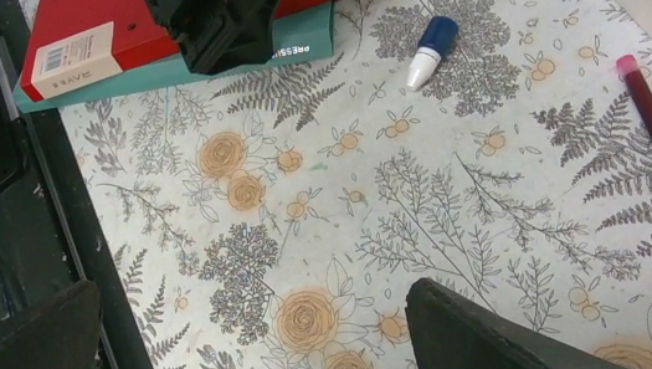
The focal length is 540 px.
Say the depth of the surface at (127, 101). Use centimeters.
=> 46cm, roughly.
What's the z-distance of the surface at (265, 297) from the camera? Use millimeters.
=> The camera is 349mm from the surface at (265, 297).
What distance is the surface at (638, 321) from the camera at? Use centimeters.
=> It's roughly 29cm from the lens.
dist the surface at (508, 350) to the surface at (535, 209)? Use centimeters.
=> Roughly 25cm in a straight line.
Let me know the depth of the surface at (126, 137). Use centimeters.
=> 44cm, roughly.
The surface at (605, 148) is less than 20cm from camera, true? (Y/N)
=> N
